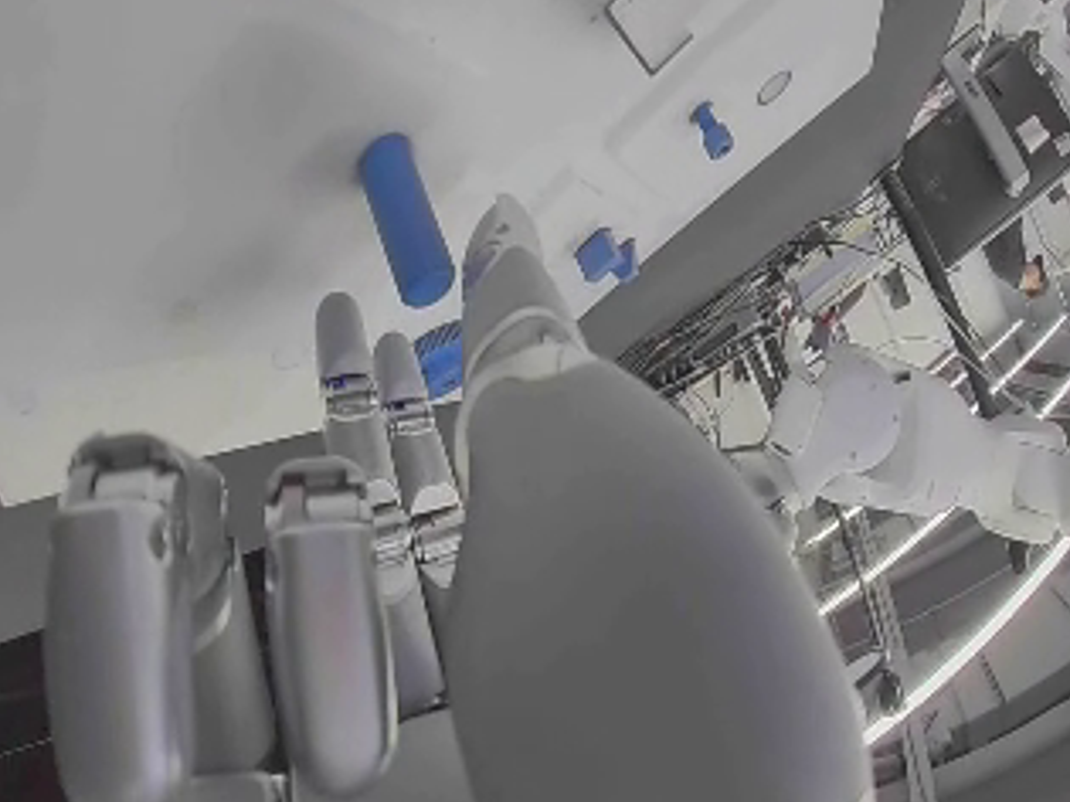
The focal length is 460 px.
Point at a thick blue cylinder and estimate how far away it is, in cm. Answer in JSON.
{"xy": [409, 232], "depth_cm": 11.1}
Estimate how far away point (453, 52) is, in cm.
11.2
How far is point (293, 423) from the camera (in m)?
0.26
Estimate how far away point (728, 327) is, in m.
0.73
